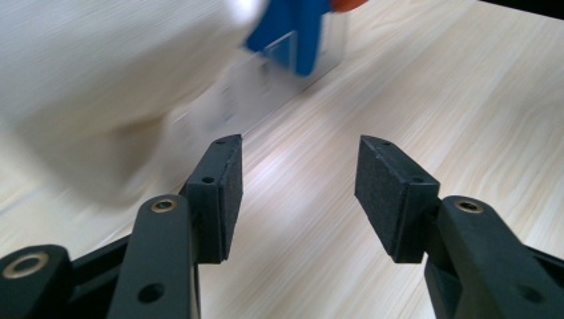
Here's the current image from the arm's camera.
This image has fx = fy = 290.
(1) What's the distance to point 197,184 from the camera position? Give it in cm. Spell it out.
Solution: eight centimetres
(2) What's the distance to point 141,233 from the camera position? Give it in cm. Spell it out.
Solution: six centimetres
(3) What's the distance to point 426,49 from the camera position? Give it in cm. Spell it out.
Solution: thirty-two centimetres
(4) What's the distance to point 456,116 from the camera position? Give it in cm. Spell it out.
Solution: twenty-five centimetres
